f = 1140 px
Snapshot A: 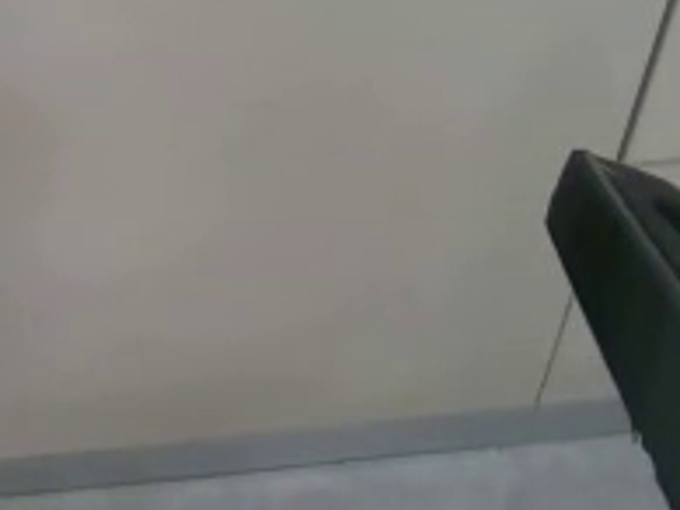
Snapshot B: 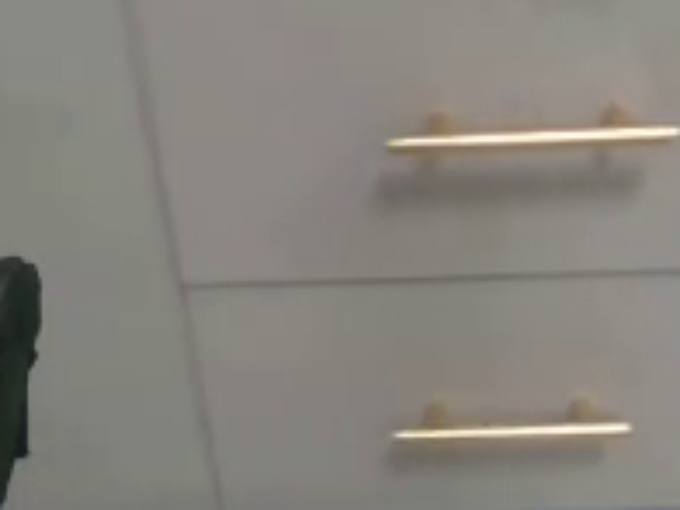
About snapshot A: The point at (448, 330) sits 31 inches from the camera.
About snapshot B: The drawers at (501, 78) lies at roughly 23 inches from the camera.
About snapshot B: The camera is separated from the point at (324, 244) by 26 inches.
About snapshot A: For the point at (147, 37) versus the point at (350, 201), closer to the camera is the point at (147, 37).
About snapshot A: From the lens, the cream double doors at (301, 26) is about 24 inches away.
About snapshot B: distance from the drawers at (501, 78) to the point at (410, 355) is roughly 8 inches
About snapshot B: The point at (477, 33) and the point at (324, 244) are 6 inches apart.
